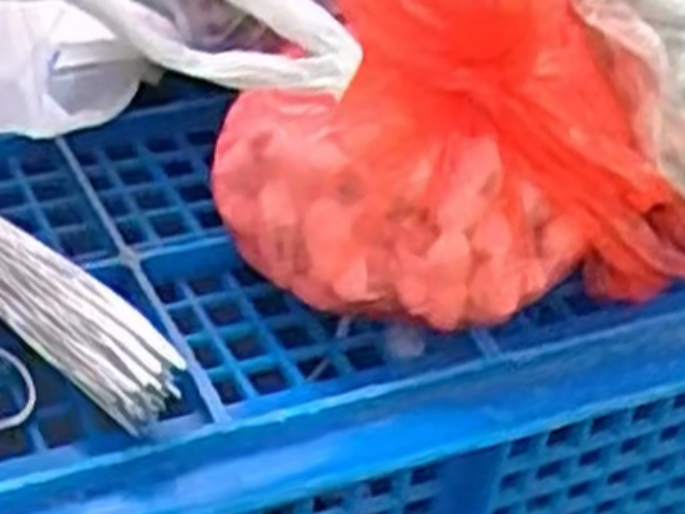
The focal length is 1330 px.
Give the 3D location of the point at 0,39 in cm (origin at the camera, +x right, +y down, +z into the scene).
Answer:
(-10.4, -6.6, 39.8)

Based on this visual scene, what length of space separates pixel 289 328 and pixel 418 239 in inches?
2.21

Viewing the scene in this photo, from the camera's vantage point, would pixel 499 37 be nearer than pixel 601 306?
Yes

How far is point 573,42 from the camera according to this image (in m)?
0.445

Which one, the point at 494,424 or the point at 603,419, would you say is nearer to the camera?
the point at 494,424

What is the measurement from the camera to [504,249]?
0.410 m

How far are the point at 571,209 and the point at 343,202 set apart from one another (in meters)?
0.076

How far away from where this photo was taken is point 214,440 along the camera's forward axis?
1.262ft

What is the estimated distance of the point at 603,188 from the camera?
43.0cm

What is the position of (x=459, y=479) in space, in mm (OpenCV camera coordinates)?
(38, 73, 436)

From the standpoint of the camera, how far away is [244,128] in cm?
41.7

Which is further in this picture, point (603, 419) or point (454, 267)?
point (603, 419)

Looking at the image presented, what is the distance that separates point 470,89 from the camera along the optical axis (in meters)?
0.425

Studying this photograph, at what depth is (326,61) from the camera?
352mm

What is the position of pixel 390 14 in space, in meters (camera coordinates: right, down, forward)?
(0.015, -0.077, 0.424)

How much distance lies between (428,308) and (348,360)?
34mm

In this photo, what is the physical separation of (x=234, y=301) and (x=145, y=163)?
0.284 feet

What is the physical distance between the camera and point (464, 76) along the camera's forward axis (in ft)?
1.381

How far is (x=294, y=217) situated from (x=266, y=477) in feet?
0.270

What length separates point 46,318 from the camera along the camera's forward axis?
0.402 meters

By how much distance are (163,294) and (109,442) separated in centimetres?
7.6
